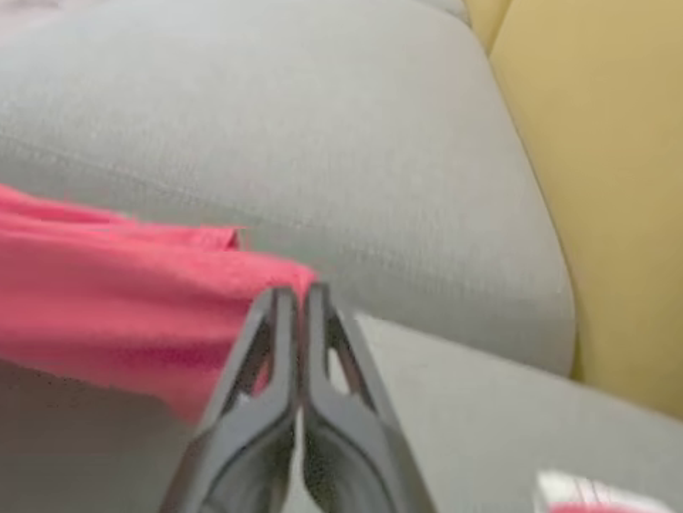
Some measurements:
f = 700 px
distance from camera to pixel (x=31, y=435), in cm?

21.4

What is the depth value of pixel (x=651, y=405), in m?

0.497

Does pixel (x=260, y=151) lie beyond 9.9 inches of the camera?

yes

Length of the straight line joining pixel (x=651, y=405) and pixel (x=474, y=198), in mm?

205

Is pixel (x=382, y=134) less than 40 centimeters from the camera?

no

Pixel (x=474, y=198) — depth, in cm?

59.0

